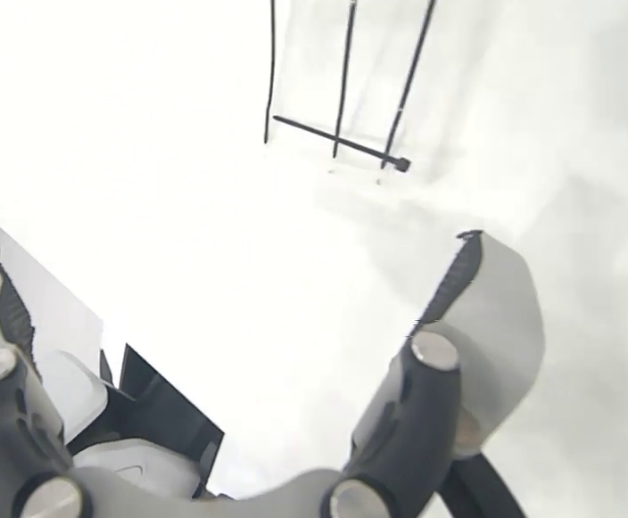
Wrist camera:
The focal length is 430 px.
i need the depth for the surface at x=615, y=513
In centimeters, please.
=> 18.9
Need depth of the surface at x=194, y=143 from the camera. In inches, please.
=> 9.9
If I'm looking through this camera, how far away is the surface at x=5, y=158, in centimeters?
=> 38.1
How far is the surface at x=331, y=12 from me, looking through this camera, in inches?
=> 7.8
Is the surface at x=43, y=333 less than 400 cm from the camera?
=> Yes.
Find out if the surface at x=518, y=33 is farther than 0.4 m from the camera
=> No.
